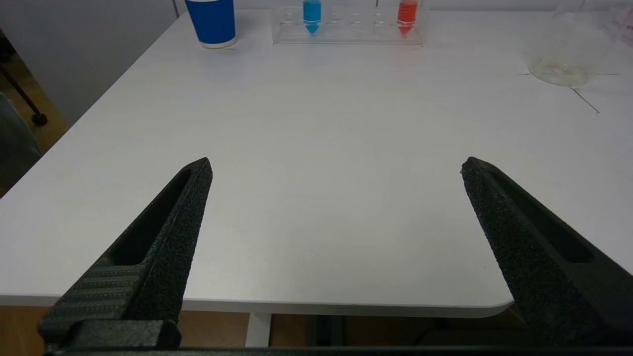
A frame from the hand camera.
distance camera to point (319, 195) (centimetres):
28.1
camera range to point (309, 36) (centimetres):
53.8
distance camera to point (267, 45) (centimetres):
52.3
distance from camera to point (499, 272) (centimetres):
22.7
estimated depth of point (282, 141) (centimetres):
33.6
